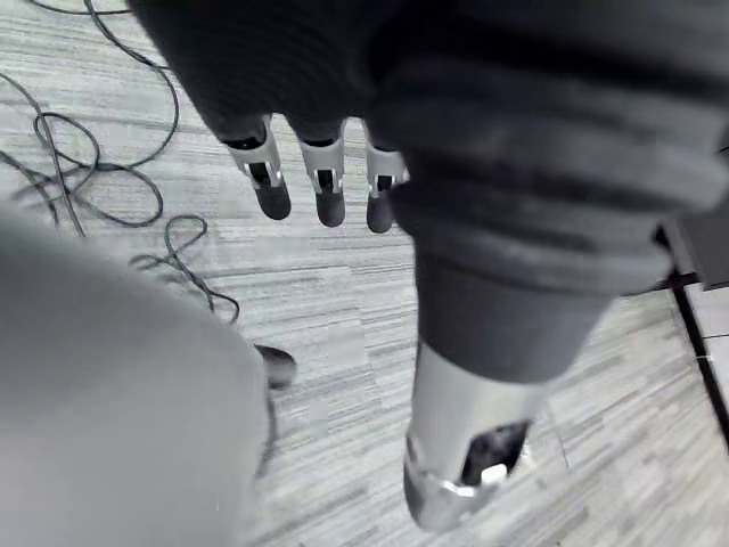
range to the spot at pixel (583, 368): 100.7cm
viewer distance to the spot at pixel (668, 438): 112.6cm
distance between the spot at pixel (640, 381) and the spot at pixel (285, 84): 144.1cm
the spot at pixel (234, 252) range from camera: 61.2cm
